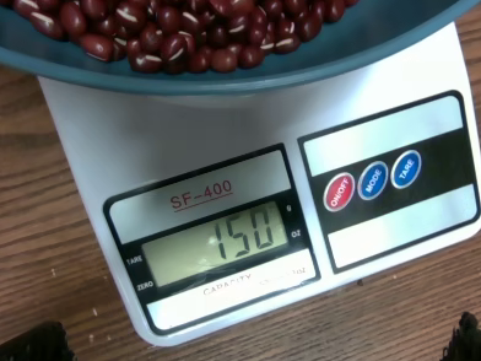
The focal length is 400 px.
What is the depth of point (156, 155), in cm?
13.9
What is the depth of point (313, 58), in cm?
10.8
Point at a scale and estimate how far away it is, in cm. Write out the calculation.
Location: (263, 195)
Edges: (89, 215), (480, 154)
Apparent span = √((480 − 89)² + (215 − 154)²) = 396 px
Real span ≈ 15.2 cm
Depth = focal length × real span ÷ apparent span = 400 × 15.2 ÷ 396 = 15.4 cm
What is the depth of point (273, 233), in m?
0.152
